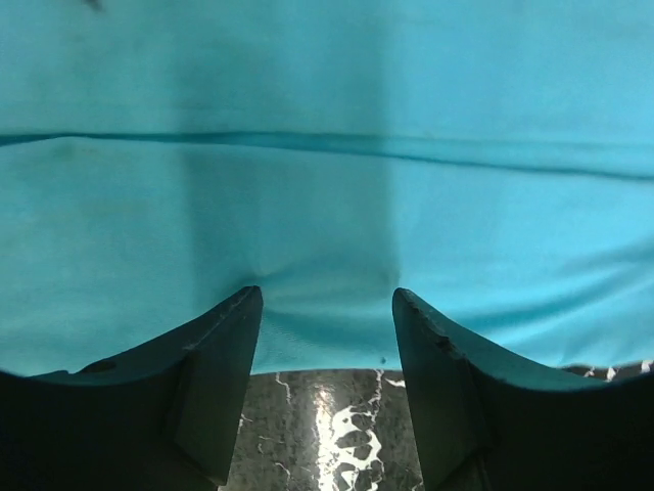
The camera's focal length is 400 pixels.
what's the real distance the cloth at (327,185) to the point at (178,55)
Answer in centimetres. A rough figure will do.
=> ~6 centimeters.
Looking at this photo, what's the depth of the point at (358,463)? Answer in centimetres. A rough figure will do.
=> ~20 centimeters.
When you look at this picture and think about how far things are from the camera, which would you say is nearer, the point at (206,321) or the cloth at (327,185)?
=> The point at (206,321).
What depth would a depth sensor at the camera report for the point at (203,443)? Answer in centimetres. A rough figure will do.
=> ~9 centimeters.
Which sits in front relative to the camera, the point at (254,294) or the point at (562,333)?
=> The point at (254,294).
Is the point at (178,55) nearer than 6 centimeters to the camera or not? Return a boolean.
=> False
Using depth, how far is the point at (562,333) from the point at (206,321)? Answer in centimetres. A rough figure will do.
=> ~17 centimeters.
